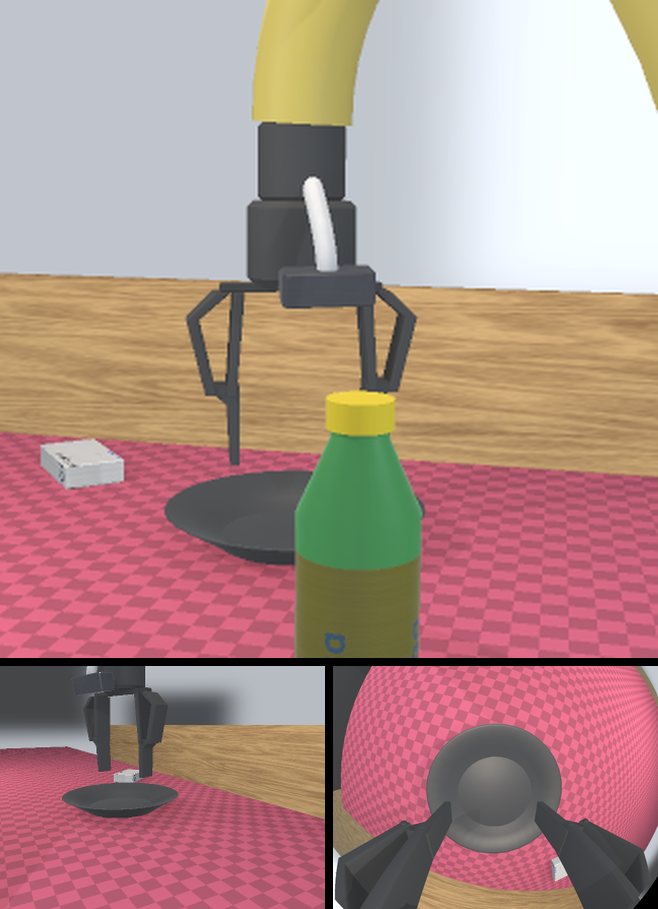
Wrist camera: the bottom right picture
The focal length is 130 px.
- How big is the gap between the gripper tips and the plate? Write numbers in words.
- six centimetres
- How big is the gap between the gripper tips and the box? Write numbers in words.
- twenty-four centimetres
